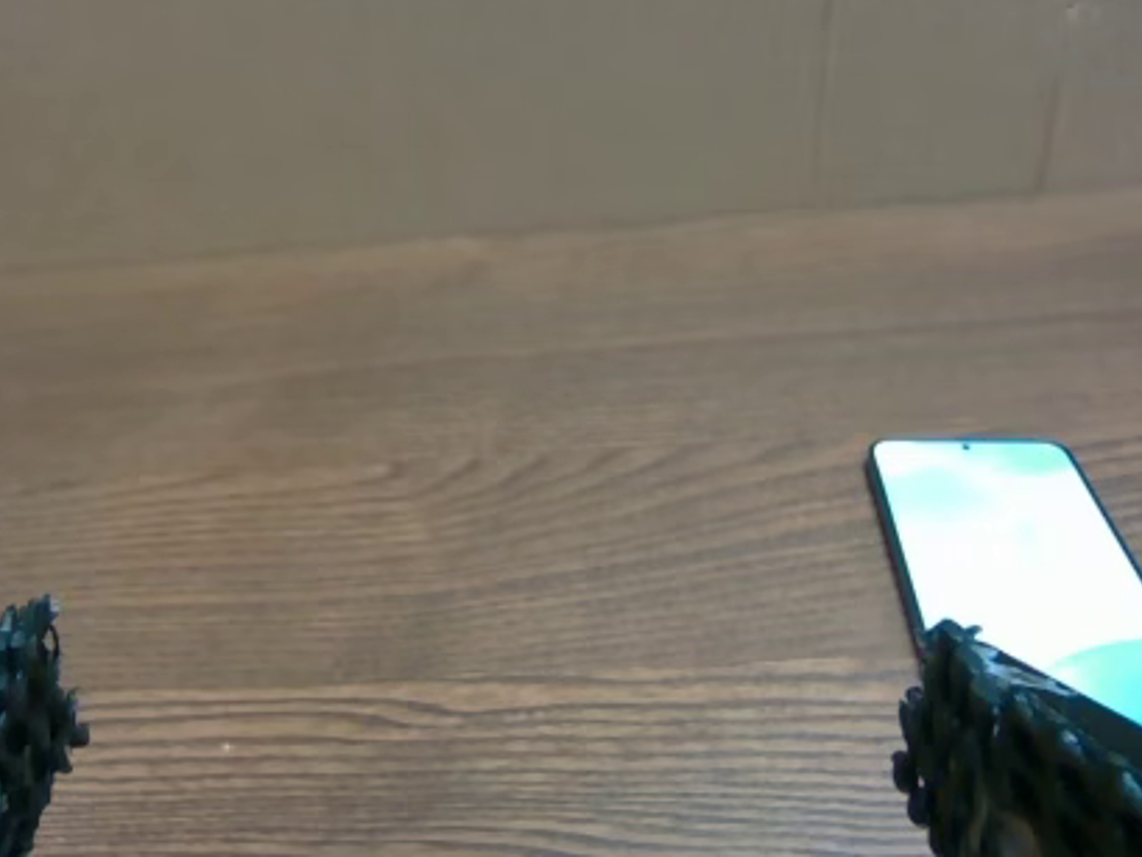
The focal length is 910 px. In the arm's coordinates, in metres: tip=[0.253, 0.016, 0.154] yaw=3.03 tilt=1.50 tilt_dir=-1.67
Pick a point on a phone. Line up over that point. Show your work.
Phone: pixel (1014, 565)
Spot straight below the gripper: below the image
Offset right in the image ≈ 0.161 m
Offset up in the image ≈ 0.162 m
Image right, in the arm's axes = (cos(yaw), sin(yaw)) = (cos(3.03), sin(3.03)) = (-0.994, 0.111)
Image up, in the arm's axes = (-sin(yaw), cos(yaw)) = (-0.111, -0.994)
Move = offset right × image right + offset up × image up = 0.161 × (-0.994, 0.111) + 0.162 × (-0.111, -0.994) = (-0.178, -0.143) m
Goal = tip + move = (0.253, 0.016) + (-0.178, -0.143) = (0.075, -0.127) m
Length of the move = √((-0.178)² + (-0.143)²) = 0.228 m
Already lined up (within 0.02 m)? 0.228 ≥ 0.02, so no
